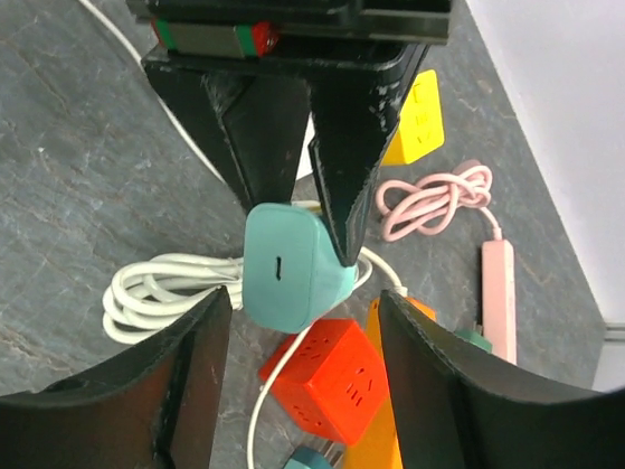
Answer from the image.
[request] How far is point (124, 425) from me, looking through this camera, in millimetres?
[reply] About 65 mm.
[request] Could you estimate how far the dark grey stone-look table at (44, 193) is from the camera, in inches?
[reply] About 9.5 in.
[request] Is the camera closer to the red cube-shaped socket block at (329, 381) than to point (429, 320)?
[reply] No.
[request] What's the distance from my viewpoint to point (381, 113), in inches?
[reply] About 3.9 in.
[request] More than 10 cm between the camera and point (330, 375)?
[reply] Yes.
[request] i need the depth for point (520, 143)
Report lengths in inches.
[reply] About 25.3 in.
